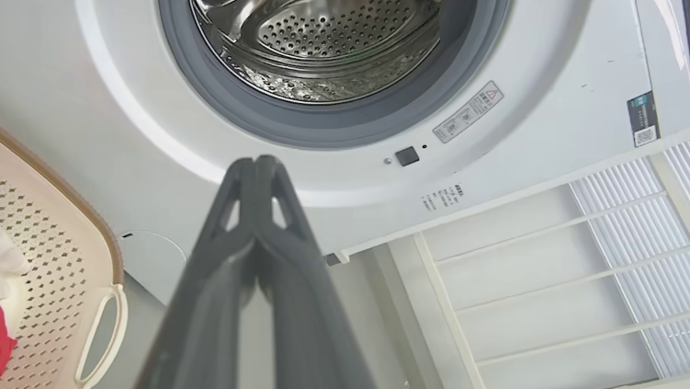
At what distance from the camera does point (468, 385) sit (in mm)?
1990

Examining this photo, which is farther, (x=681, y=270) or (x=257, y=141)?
(x=681, y=270)

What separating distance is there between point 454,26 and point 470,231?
5.323 feet

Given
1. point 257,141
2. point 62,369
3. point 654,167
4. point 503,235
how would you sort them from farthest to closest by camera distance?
point 503,235 > point 654,167 > point 257,141 > point 62,369

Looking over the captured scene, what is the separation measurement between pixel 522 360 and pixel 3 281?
185.7 cm

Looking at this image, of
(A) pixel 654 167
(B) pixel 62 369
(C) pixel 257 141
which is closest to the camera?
(B) pixel 62 369

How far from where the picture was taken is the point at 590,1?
1.434 ft

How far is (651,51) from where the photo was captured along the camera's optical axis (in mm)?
476

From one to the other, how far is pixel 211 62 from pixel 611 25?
0.399 metres

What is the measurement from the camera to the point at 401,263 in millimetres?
2133

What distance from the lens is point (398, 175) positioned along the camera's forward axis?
1.895 ft

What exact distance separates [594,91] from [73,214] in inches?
22.91

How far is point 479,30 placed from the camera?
45.8 cm

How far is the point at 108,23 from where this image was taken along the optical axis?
427 mm

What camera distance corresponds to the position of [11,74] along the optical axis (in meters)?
0.437

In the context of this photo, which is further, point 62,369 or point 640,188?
point 640,188

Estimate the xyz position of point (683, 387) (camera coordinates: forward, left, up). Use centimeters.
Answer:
(167.0, -107.7, -61.6)

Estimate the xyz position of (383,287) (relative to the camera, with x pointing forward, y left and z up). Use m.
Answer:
(1.904, -0.143, -0.367)

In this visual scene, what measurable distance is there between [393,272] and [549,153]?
1.549 meters

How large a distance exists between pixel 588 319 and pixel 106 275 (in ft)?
5.922

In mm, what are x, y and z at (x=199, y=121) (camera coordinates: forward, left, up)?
(513, 172, 85)

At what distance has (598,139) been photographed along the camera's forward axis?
1.759 ft

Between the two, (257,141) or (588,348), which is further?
(588,348)
